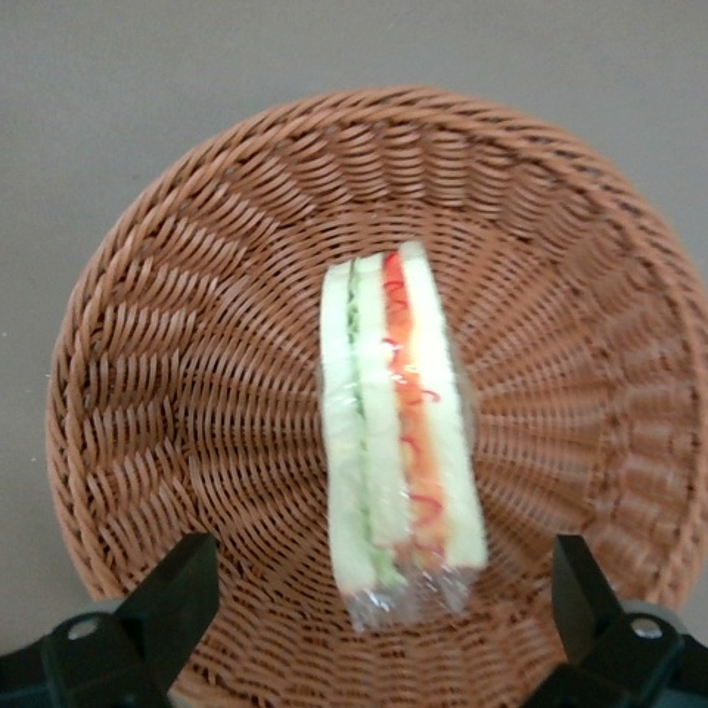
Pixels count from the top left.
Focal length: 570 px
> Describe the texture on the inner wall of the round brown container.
It has a woven texture of thin strands passing over and under upright ribs.
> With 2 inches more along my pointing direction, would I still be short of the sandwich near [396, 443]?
no
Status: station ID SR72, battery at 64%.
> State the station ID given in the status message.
SR72
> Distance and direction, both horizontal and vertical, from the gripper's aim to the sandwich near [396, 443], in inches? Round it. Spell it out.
zero inches to the right and one inch up
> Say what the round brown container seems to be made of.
It seems to be made of woven wicker or a wicker-like material.
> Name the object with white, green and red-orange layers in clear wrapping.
A wrapped sandwich
